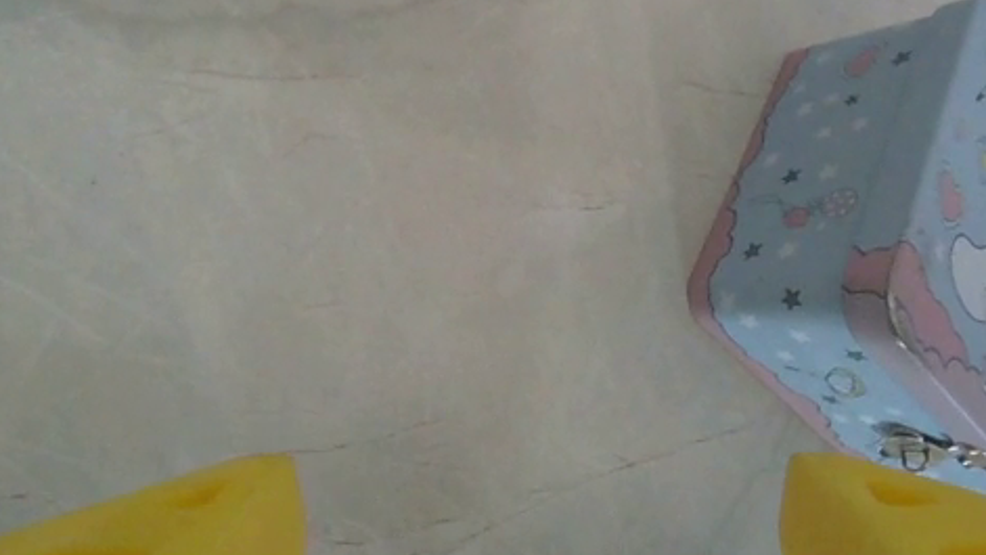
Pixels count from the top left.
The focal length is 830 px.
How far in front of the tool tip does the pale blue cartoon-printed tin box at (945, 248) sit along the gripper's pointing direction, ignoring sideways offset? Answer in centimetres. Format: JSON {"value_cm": 13.6}
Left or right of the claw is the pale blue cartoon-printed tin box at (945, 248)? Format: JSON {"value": "right"}
